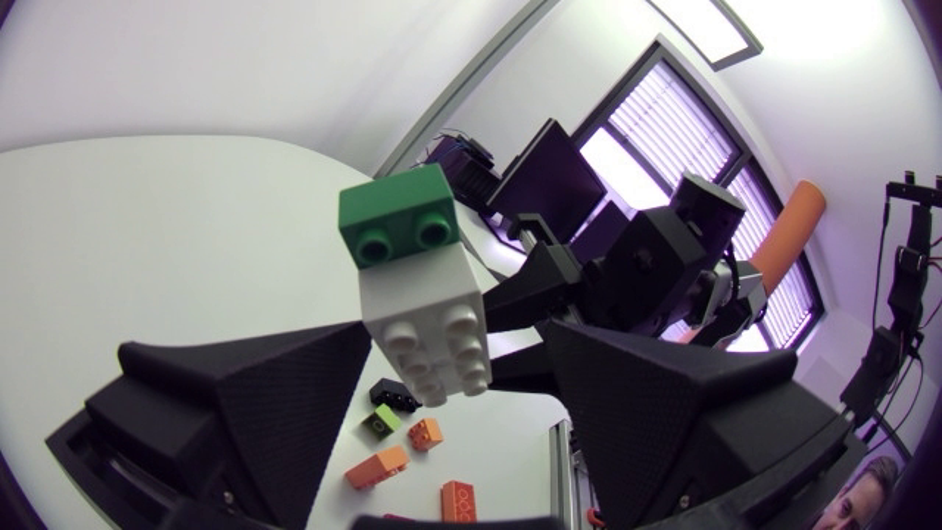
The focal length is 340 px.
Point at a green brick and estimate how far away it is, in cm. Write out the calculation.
Pixel: (398, 223)
Edge pixels: (340, 232), (452, 200)
Size in pixels = sqrt((452 - 340)^2 + (232 - 200)^2) = 116 px
Actual size: about 3.0 cm
Distance from the camera = focal length * actual size / size in pixels = 340 * 3.0 / 116 = 8.8 cm
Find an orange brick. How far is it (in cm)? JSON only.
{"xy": [384, 464], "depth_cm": 23.3}
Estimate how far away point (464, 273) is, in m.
0.087
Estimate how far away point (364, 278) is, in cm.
8.8
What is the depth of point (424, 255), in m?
0.091
